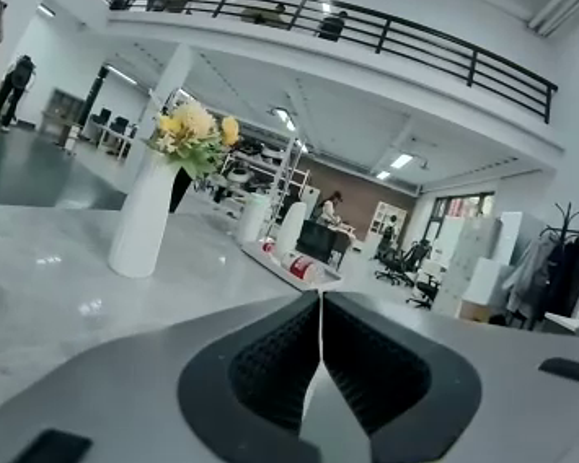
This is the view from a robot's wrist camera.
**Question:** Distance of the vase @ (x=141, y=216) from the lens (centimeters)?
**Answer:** 42.8 cm

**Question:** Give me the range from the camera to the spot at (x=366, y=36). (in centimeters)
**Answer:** 254.7 cm

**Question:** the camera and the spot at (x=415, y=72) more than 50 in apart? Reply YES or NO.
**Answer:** YES

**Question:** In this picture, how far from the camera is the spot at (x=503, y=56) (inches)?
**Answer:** 86.4 in

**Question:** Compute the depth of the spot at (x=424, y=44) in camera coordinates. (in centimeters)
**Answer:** 237.5 cm

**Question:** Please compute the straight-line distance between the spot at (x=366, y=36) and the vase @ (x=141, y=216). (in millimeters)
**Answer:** 3584 mm

